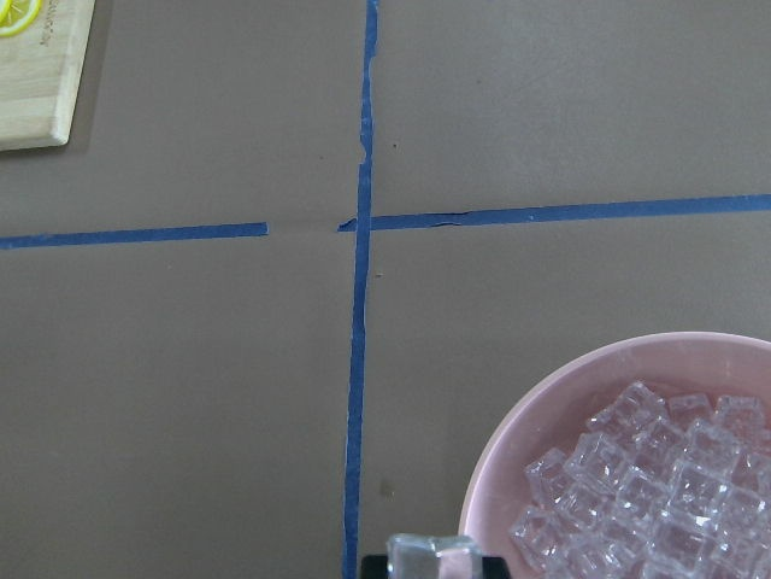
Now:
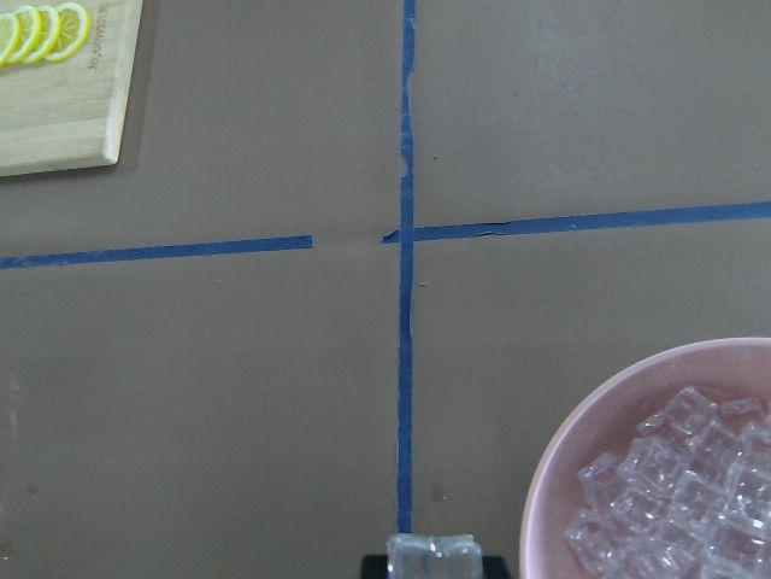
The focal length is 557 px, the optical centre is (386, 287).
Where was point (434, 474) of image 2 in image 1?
[383, 468]
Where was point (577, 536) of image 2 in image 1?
[522, 532]
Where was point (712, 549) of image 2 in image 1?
[653, 546]
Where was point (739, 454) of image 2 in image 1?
[684, 450]
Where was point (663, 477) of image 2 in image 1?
[608, 473]
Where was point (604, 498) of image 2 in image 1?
[549, 494]
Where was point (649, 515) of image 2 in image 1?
[593, 512]
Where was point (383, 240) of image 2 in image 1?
[339, 229]
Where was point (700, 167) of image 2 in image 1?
[659, 160]
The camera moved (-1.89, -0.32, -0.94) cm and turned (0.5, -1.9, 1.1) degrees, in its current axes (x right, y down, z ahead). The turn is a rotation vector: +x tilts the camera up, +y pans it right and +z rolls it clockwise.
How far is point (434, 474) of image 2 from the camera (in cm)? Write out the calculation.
In image 1: (383, 468)
Lens distortion: small
Corrected for the turn = (383, 468) rotated by (-0.5, 1.9, -1.1) degrees = (405, 473)
Disparity in x = 405 - 434 = -29 px
Pixels from centre = 405 - 386 = 19 px
Depth = (focal length · move right - pixels from centre · move ahead) / disparity = (557 · (-1.89) - 19 · (-0.94)) / (-29) = (-1052.73 - (-17.86)) / (-29) = -1034.87 / (-29) = 35.7 cm
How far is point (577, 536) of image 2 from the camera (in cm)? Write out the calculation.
In image 1: (522, 532)
Lens distortion: small
Corrected for the turn = (522, 532) rotated by (-0.5, 1.9, -1.1) degrees = (547, 537)
Disparity in x = 547 - 577 = -30 px
Pixels from centre = 547 - 386 = 161 px
Depth = (focal length · move right - pixels from centre · move ahead) / disparity = (557 · (-1.89) - 161 · (-0.94)) / (-30) = (-1052.73 - (-151.34)) / (-30) = -901.39 / (-30) = 30.0 cm
